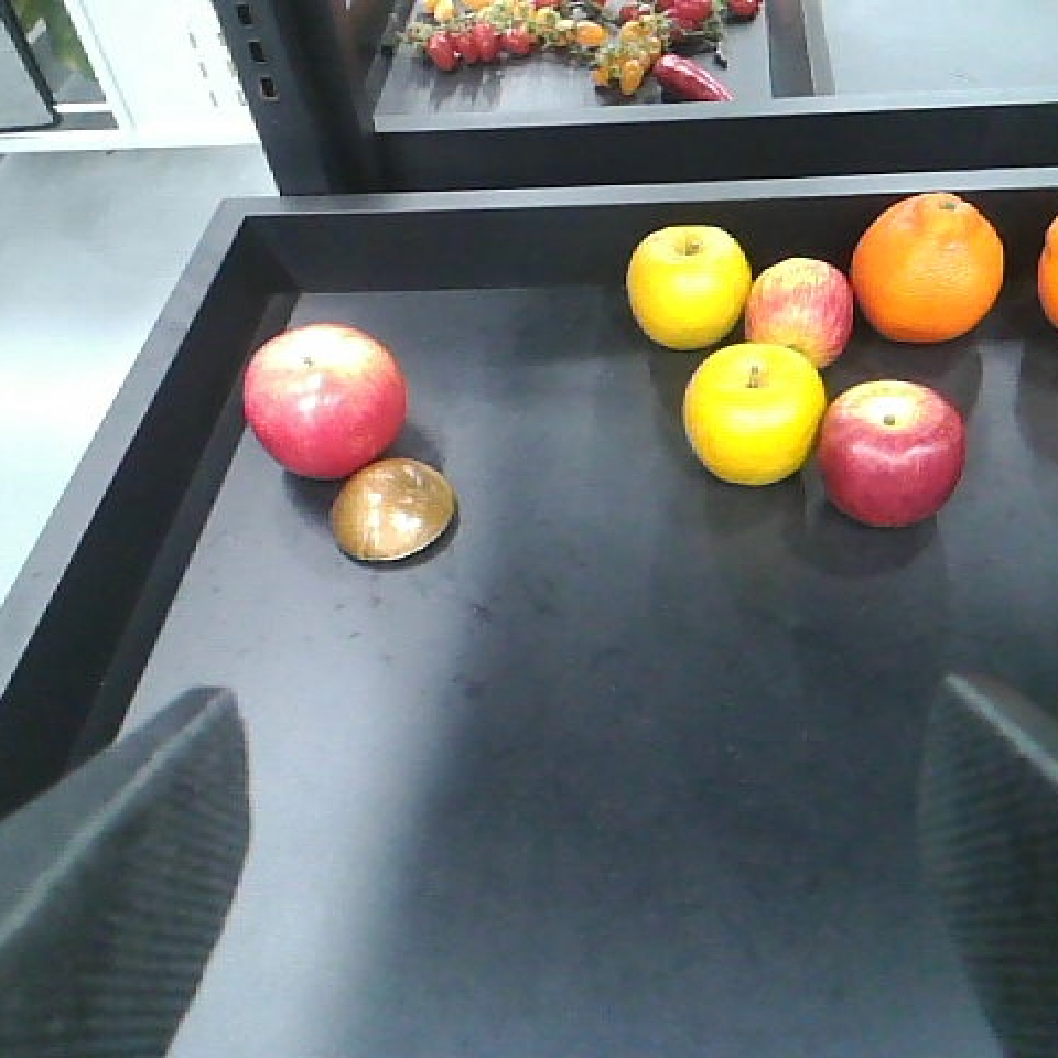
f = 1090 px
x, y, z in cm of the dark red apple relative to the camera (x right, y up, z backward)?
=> (-14.8, 5.3, -62.0)
